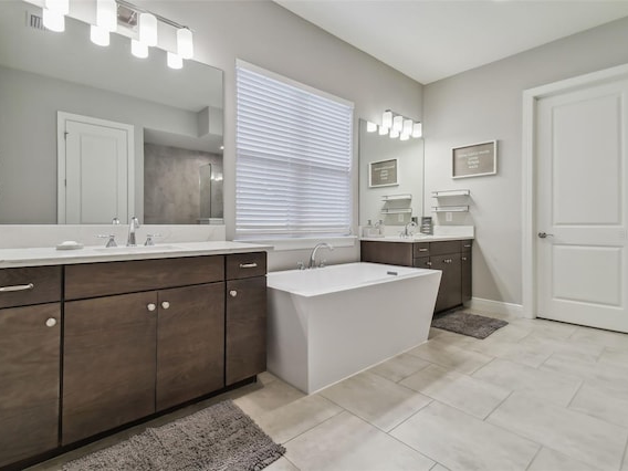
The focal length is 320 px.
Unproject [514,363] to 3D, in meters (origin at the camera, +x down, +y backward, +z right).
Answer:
(0.91, -2.35, 1.43)

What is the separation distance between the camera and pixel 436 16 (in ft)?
9.45

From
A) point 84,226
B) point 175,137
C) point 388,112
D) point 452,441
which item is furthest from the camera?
point 388,112

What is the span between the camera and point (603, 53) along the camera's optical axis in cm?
307

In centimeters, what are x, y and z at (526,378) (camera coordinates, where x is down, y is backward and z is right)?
(92, -211, 136)

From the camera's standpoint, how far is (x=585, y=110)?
3.19m

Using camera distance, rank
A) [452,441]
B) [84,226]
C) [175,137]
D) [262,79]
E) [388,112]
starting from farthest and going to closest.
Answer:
[388,112] → [262,79] → [175,137] → [84,226] → [452,441]

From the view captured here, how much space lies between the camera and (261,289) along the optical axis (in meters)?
1.96

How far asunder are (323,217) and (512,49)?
8.85 feet

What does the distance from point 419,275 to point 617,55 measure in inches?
109

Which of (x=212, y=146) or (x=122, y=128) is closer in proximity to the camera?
(x=122, y=128)

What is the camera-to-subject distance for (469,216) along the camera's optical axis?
12.9 ft

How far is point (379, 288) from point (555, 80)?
2974 mm

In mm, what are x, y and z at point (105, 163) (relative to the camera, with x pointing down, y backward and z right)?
(-436, -1904, -1257)

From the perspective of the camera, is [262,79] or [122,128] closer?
[122,128]

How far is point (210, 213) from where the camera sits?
2325 mm

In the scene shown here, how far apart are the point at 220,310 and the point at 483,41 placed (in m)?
3.60

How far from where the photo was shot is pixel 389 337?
2370 millimetres

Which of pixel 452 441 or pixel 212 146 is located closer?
pixel 452 441

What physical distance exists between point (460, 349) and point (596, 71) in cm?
290

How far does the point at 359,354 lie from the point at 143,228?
5.35ft

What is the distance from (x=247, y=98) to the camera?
2.56 m

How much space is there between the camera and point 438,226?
4157mm
